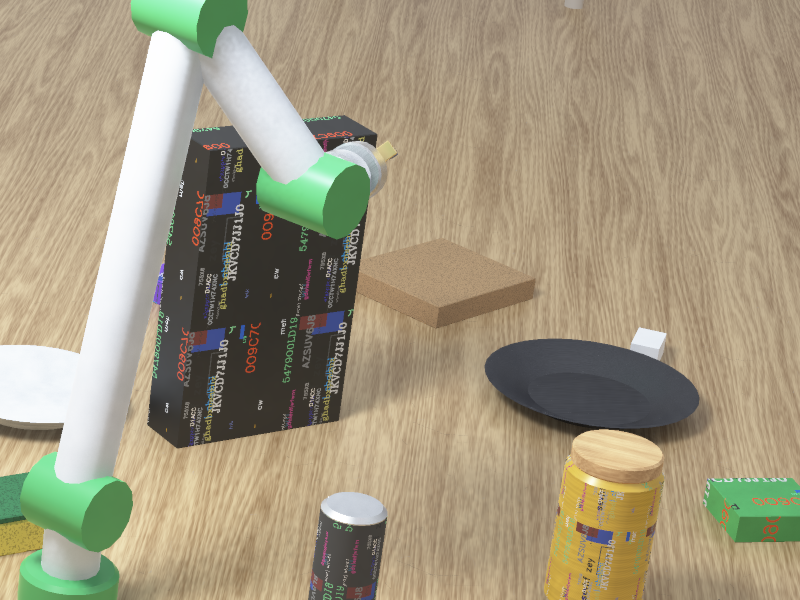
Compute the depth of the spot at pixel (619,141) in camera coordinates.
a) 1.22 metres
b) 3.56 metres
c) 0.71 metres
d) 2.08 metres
b
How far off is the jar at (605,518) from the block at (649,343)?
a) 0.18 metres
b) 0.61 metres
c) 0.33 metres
b
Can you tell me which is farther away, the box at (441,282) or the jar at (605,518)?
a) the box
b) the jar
a
